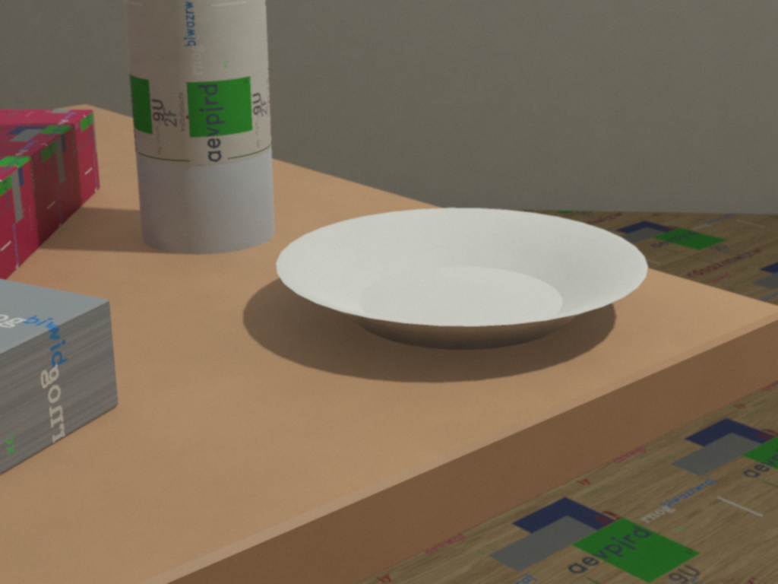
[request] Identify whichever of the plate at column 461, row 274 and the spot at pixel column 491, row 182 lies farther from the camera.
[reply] the spot at pixel column 491, row 182
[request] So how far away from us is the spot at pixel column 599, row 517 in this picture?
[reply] 1.90m
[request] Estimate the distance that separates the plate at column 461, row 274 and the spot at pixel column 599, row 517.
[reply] 1.41m
